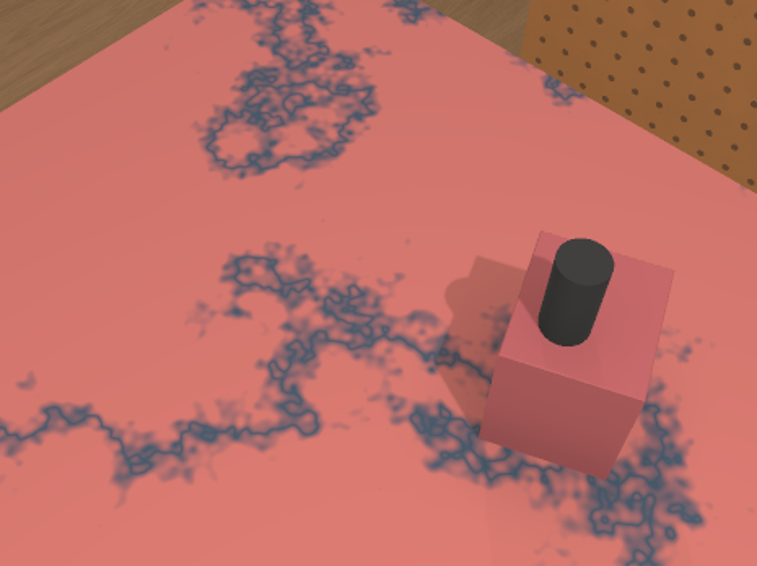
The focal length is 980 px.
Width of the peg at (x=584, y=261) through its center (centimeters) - 2.1 cm
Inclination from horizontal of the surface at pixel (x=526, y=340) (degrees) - 0°
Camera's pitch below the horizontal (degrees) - 54°
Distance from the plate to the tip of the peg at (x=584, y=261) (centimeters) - 3.9 cm
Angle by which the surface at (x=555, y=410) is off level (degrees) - 90°
